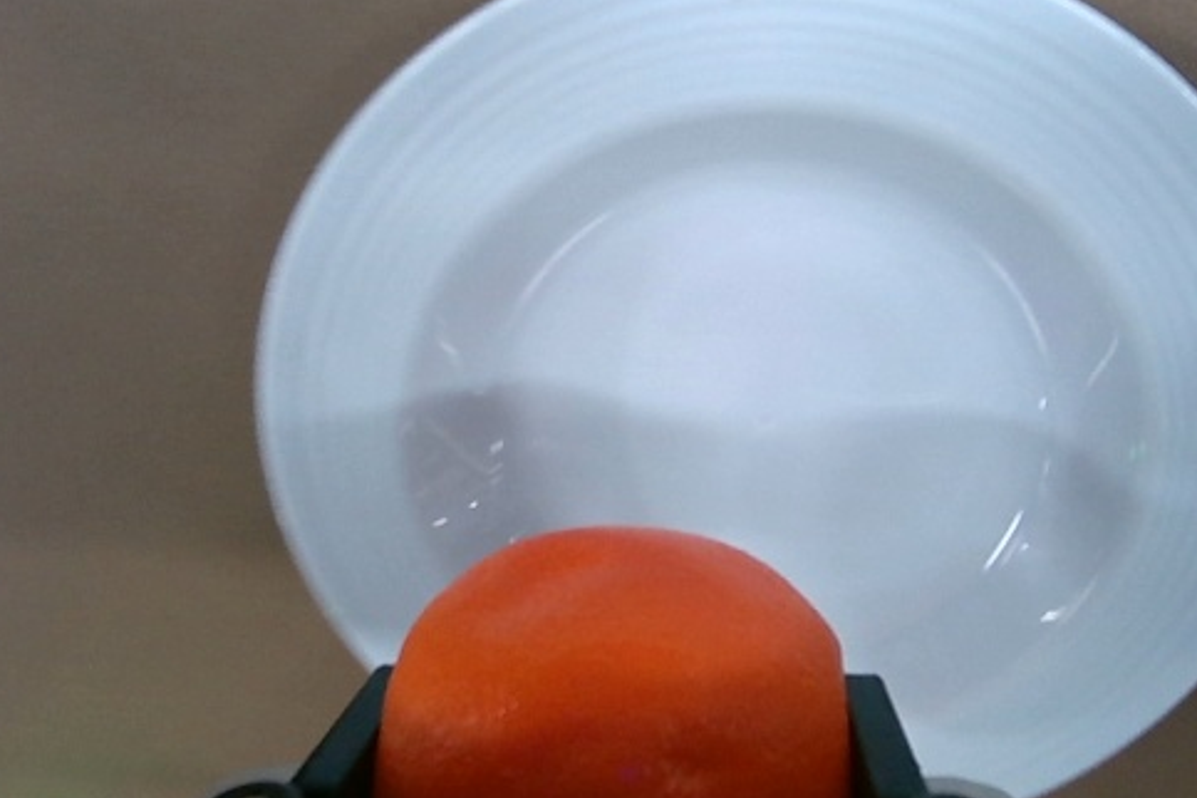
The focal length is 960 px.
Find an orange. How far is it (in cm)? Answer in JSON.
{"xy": [613, 786], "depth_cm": 11.9}
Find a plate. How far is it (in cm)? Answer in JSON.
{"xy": [811, 246], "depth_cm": 19.9}
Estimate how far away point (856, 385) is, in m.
0.213
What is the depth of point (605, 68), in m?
0.171
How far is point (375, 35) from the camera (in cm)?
19.7
